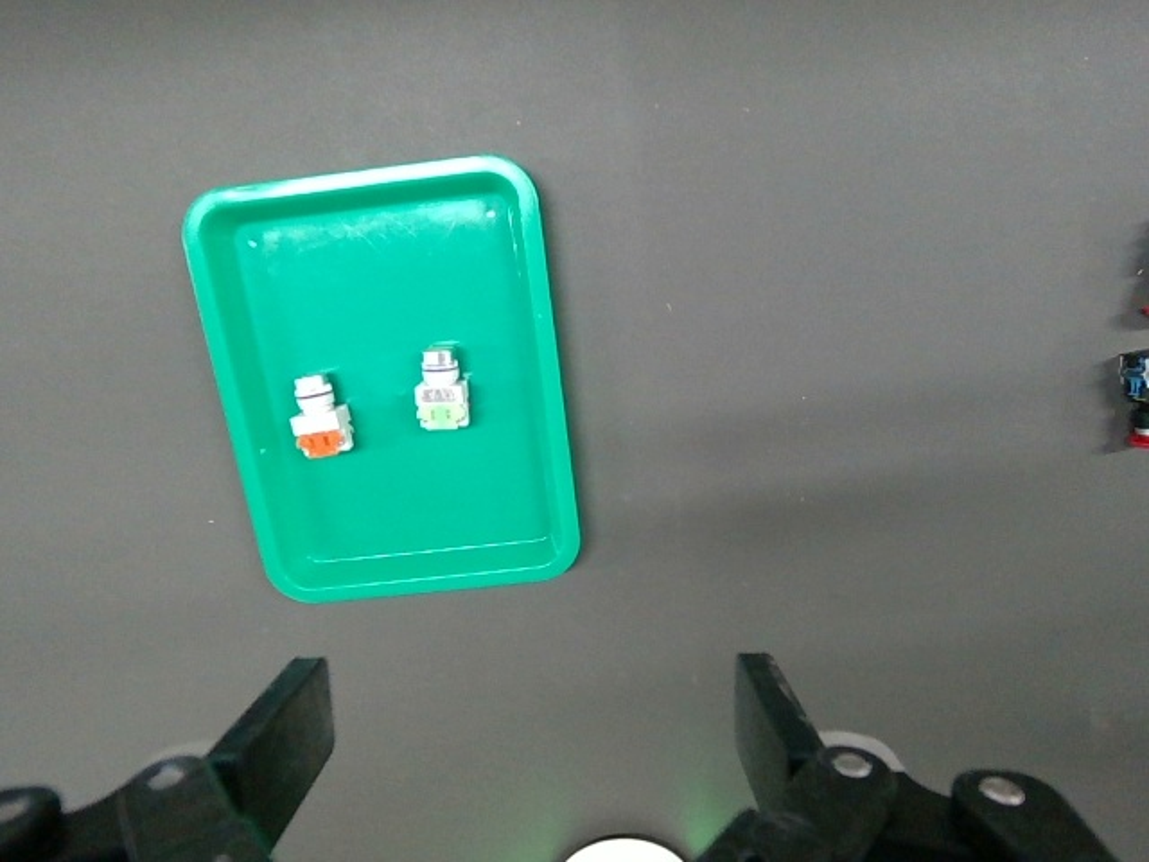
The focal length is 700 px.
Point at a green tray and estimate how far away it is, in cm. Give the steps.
Position in the image: (336, 277)
Opposite edges: (355, 173), (408, 592)
Size in the image = √((408 − 355)² + (592 − 173)²) = 422 px
Actual size ≈ 33.0 cm
Distance from the camera = focal length × actual size / size in the image = 700 × 33.0 / 422 = 54.7 cm
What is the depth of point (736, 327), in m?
0.547
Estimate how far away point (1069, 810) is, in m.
0.095
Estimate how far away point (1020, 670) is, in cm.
62.2
